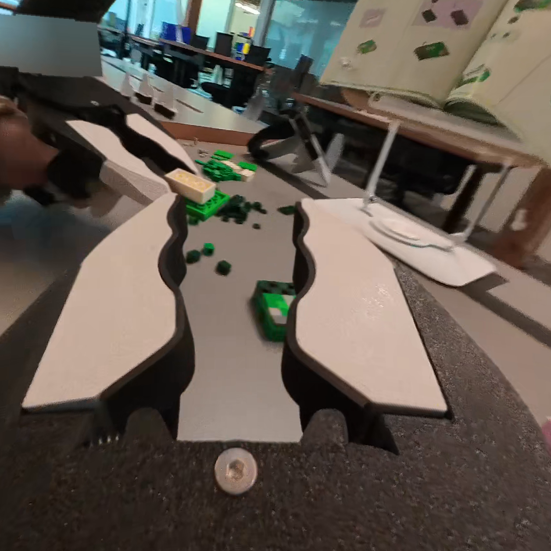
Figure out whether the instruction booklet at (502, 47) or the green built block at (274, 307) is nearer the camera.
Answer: The green built block.
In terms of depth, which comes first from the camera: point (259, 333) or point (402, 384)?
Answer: Point (402, 384).
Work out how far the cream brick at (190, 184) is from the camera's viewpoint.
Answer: About 22.9 centimeters.
